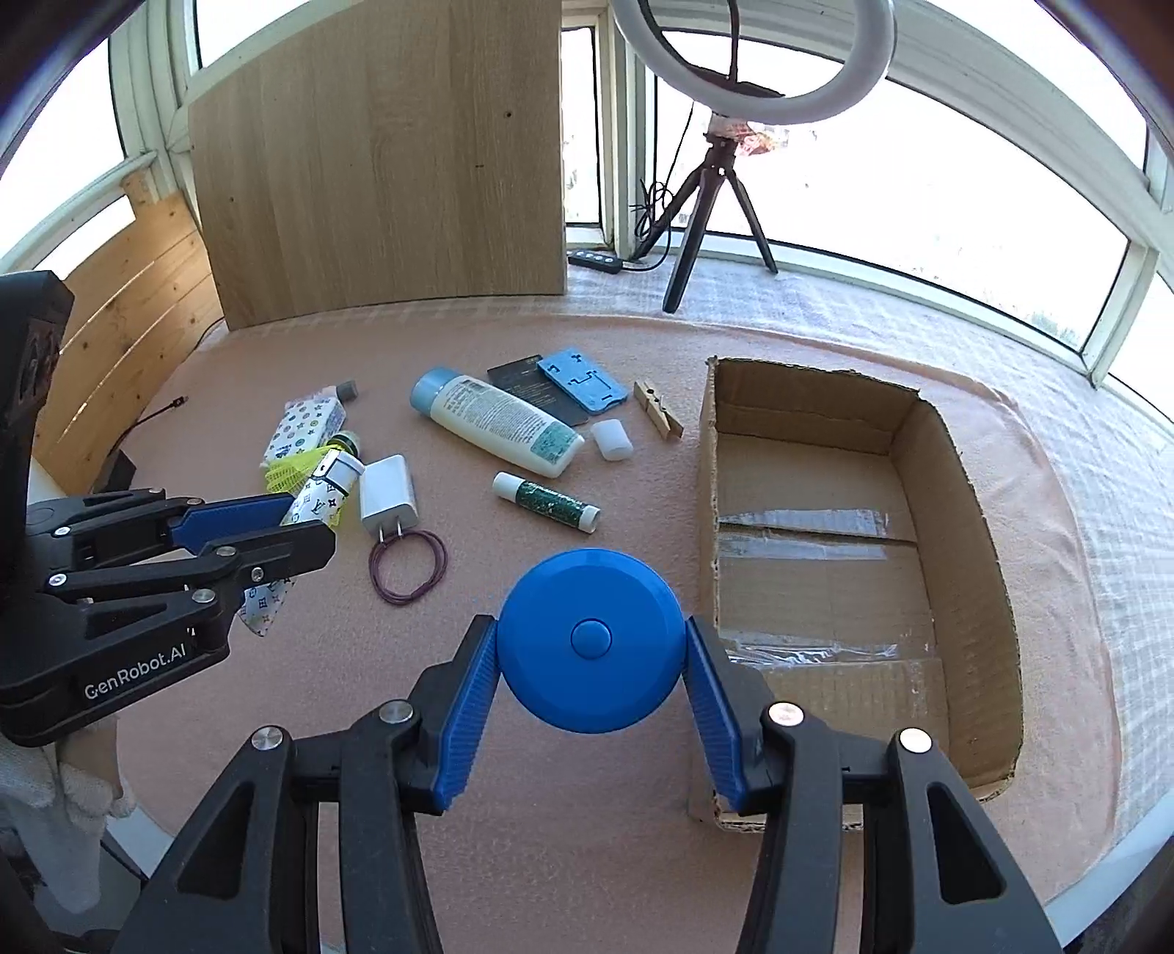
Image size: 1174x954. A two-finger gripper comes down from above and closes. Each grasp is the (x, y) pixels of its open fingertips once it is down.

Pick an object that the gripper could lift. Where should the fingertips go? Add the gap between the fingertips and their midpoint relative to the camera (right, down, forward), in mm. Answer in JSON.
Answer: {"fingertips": [[621, 420], [685, 398]], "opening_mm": 56, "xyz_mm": [48, -75, 330]}

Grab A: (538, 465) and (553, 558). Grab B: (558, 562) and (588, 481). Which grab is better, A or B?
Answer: B

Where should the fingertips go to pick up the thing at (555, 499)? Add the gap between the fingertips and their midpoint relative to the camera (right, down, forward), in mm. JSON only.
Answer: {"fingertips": [[486, 487], [612, 527]], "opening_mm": 88, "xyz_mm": [-27, -2, 281]}

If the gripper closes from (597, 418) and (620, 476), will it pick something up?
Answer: Yes

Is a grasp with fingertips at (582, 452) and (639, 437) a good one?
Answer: No

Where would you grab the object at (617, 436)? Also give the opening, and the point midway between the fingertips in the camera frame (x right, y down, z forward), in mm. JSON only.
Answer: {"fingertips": [[598, 419], [627, 473]], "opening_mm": 55, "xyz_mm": [16, -45, 310]}

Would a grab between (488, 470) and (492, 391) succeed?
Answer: Yes

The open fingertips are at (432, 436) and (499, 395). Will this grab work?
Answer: Yes

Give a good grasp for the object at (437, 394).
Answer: [[456, 460], [542, 404]]

